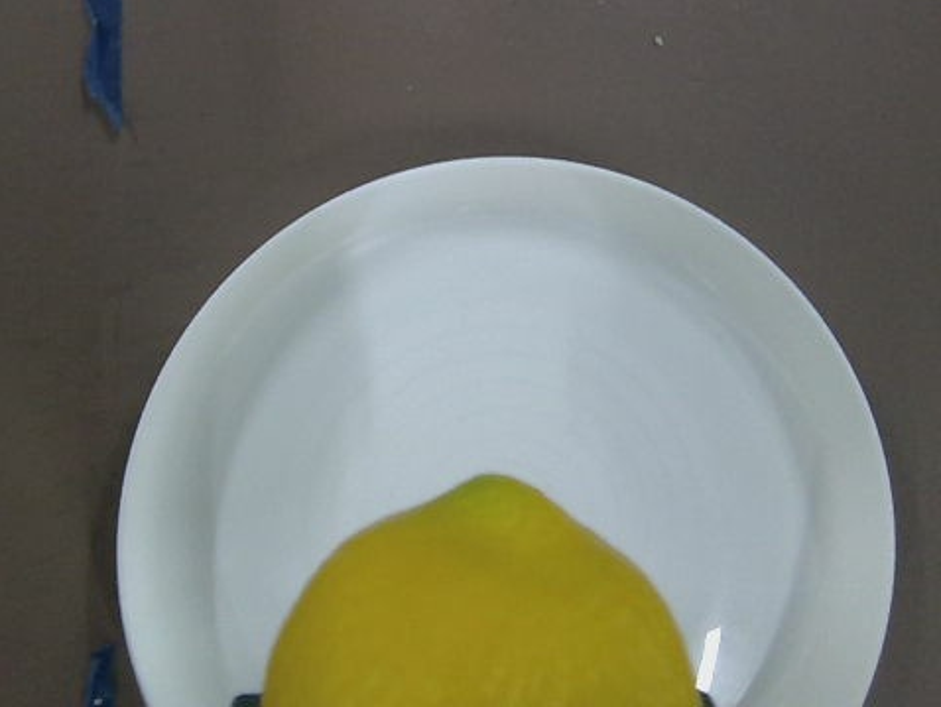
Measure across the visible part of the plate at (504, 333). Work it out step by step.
Real size ≈ 17.7 cm
Opposite edges: (136, 432), (877, 432)
Apparent size = 877 - 136 = 741 px
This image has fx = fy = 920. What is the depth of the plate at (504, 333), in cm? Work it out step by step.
Depth = focal length × real size / apparent size = 920 × 17.7 / 741 = 22.0 cm
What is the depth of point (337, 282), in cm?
22.6
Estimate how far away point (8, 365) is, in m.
0.23
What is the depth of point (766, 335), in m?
0.23
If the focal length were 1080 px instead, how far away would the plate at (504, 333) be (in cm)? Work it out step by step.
Depth = focal length × real size / apparent size = 1080 × 17.7 / 741 = 25.8 cm
